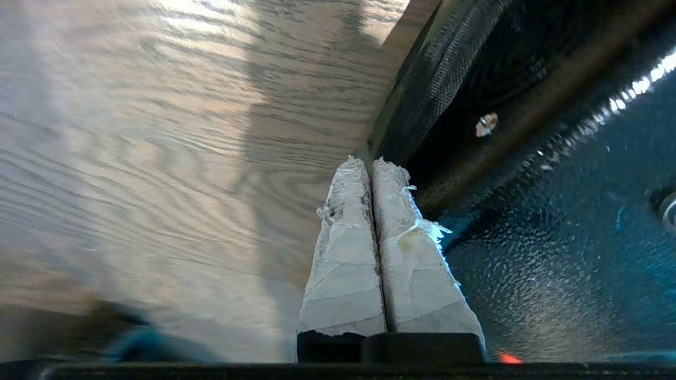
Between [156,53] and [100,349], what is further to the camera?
[100,349]

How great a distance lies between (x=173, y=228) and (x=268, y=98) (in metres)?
0.17

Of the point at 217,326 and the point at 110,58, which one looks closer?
the point at 110,58

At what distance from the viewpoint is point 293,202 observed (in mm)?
290

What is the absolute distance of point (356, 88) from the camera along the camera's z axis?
23.2 centimetres

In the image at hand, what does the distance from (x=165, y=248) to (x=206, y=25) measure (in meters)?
0.22

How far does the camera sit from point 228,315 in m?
0.39

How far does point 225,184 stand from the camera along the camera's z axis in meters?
0.29

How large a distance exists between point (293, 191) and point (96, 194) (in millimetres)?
189

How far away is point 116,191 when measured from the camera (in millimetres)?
310

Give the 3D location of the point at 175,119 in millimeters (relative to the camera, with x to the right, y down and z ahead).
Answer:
(-125, -57, 263)

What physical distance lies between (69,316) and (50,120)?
28.1 centimetres

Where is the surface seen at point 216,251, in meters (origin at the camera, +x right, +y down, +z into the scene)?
(-0.118, 0.057, 0.333)

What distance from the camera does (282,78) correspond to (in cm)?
23.5

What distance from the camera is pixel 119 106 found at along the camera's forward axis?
26.3cm

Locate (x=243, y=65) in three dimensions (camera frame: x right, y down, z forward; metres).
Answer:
(-0.065, -0.087, 0.234)

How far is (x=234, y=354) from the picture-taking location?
433mm

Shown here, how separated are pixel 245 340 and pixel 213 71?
0.31m

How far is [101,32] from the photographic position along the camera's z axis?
0.23 meters

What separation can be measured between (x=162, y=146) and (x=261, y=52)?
0.388 ft
